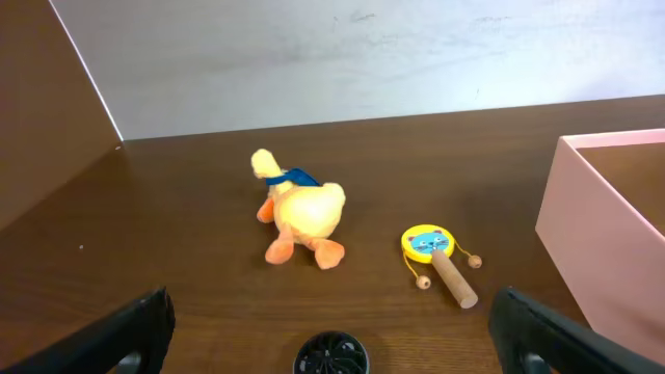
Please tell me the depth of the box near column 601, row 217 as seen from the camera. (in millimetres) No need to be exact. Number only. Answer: 228
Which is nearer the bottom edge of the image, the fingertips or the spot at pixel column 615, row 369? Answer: the spot at pixel column 615, row 369
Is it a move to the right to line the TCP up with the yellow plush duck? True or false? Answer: false
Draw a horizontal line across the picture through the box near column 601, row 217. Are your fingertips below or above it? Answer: below
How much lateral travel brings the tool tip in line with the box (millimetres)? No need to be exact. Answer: 183 right
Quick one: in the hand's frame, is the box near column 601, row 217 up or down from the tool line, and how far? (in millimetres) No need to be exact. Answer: 46 down
